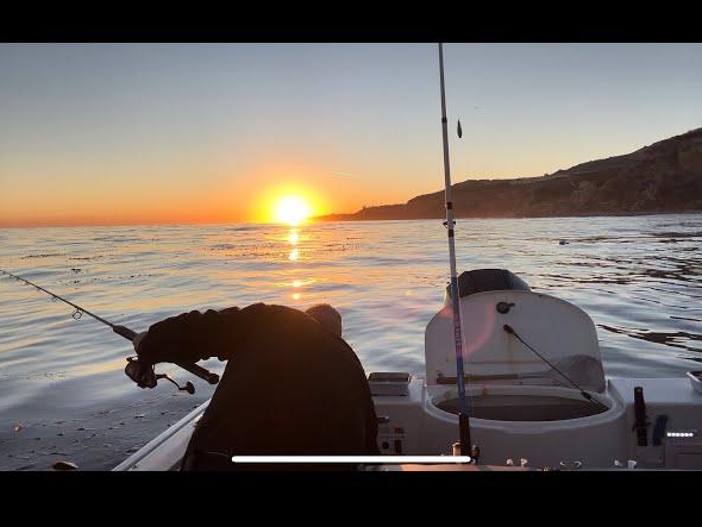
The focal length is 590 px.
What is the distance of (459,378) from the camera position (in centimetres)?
422

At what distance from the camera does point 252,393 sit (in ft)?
8.80

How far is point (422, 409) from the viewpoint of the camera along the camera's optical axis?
4.90 m

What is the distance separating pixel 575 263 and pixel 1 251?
146 ft

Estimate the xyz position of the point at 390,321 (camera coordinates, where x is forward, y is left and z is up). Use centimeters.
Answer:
(1522, -102, -150)

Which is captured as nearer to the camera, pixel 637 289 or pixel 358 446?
pixel 358 446

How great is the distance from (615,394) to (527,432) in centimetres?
116

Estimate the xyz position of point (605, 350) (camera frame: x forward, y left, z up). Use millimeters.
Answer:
(11700, -5012, -1714)

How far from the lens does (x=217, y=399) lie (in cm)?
279

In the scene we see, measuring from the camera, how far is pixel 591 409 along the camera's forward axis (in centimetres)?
517

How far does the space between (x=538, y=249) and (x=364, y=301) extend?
27.0 meters

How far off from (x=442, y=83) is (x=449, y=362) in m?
2.52

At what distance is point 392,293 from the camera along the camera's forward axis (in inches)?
814

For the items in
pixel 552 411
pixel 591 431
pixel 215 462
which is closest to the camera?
pixel 215 462

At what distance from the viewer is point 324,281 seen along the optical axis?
84.7 ft

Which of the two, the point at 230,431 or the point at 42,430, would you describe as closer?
the point at 230,431

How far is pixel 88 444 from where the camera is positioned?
24.6ft

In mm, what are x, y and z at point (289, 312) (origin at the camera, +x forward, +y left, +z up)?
(2970, 307, -245)

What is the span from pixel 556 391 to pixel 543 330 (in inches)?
23.2

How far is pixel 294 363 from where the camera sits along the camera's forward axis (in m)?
2.74

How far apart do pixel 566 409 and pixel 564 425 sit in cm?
95

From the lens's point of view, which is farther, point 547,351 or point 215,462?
point 547,351

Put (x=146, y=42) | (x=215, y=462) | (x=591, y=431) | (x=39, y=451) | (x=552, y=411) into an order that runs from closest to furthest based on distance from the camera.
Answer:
(x=146, y=42) → (x=215, y=462) → (x=591, y=431) → (x=552, y=411) → (x=39, y=451)
